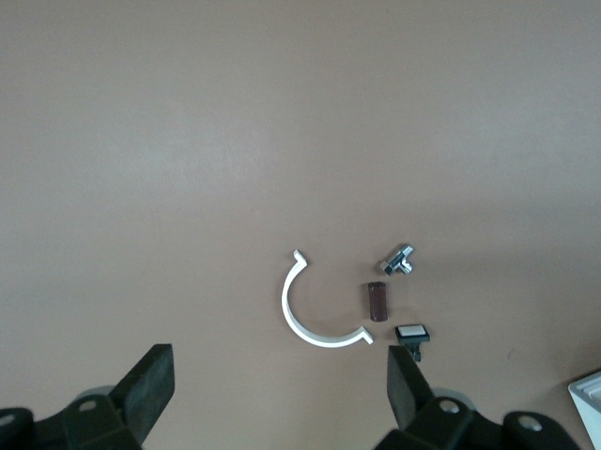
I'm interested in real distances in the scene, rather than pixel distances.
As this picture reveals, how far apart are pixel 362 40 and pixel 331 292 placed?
40.9cm

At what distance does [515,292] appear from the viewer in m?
0.61

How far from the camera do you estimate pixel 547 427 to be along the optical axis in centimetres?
9.3

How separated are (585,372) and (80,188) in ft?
3.03

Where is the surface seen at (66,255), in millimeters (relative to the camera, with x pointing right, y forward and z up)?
(-413, 628, -46)

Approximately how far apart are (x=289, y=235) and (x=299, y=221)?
0.094 ft

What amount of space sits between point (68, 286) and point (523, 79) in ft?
2.73

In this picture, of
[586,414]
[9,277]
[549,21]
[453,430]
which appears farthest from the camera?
[9,277]

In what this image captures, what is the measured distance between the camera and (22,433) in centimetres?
9.5

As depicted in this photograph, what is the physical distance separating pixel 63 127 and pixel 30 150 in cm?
7.1

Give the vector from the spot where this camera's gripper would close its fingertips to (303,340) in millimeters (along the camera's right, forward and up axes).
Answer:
(11, 470, -133)

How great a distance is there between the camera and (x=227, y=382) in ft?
2.13

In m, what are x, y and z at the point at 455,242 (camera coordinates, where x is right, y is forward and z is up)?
(0.253, 0.603, -0.022)

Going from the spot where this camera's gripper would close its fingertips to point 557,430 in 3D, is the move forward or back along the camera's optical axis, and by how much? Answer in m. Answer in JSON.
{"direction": "back", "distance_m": 0.070}

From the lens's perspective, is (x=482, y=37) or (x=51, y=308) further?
(x=51, y=308)

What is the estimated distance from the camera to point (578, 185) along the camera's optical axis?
583 millimetres

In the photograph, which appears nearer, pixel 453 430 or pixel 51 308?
pixel 453 430

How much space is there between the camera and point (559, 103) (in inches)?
22.32

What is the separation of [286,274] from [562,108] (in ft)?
1.69

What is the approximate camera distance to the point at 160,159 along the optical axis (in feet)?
1.97

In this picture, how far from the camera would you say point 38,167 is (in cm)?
60.8

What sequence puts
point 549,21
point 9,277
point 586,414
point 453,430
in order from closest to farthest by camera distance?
1. point 453,430
2. point 549,21
3. point 586,414
4. point 9,277

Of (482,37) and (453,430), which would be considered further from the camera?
(482,37)

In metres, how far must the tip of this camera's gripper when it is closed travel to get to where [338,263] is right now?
0.46

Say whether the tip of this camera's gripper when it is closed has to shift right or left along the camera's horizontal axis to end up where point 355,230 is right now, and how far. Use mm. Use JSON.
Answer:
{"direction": "right", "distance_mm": 97}

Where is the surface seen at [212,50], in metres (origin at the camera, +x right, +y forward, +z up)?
(-0.144, 0.573, 0.284)

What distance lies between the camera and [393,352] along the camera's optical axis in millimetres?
145
